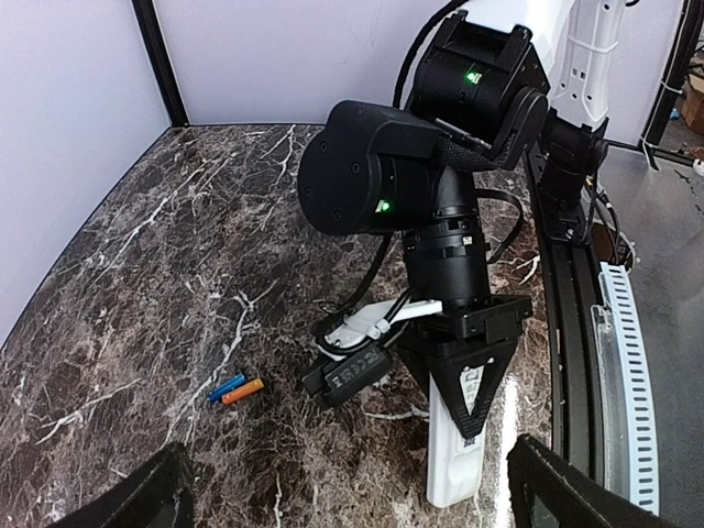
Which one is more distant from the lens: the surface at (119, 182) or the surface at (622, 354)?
the surface at (119, 182)
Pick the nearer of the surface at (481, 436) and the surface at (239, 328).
the surface at (481, 436)
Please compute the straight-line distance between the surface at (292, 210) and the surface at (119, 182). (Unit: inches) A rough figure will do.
approx. 16 in
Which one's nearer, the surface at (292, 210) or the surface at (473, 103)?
the surface at (473, 103)
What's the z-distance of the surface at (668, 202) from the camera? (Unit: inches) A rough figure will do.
approx. 19 in
